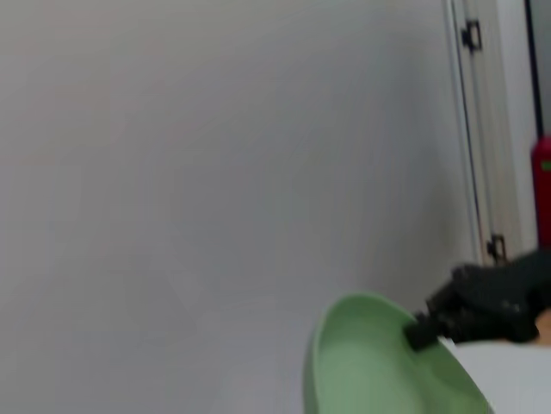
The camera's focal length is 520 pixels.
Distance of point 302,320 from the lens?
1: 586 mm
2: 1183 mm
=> 1: 586 mm
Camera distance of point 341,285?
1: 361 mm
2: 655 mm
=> 2: 655 mm
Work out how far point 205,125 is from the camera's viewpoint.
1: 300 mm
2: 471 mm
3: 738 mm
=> 2: 471 mm
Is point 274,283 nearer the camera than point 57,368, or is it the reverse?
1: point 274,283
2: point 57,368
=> 2: point 57,368
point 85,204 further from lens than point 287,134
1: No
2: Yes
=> 1: No
